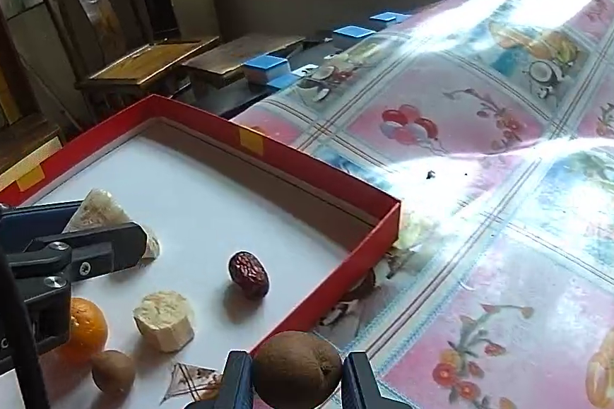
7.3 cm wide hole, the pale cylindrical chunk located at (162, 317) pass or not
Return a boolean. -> True
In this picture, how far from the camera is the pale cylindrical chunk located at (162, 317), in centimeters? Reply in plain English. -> In this image, the depth of the pale cylindrical chunk located at (162, 317) is roughly 21.0 cm.
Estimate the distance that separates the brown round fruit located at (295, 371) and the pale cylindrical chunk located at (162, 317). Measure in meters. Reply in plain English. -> The distance from the brown round fruit located at (295, 371) to the pale cylindrical chunk located at (162, 317) is 0.115 m.
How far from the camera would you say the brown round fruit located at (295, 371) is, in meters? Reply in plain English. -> The brown round fruit located at (295, 371) sits 0.114 m from the camera.
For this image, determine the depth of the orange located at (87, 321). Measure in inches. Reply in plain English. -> The distance between the lens and the orange located at (87, 321) is 8.0 in.
